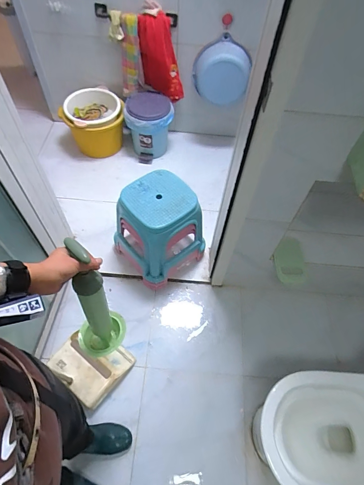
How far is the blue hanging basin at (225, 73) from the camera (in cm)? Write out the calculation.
Edge pixels: (224, 32), (224, 105)
True size ~ 36.9 cm
Size in pixels = 105 - 32 = 73 px
Focal length ~ 310 px
Depth = focal length * true size / size in pixels = 310 * 36.9 / 73 = 156.7 cm
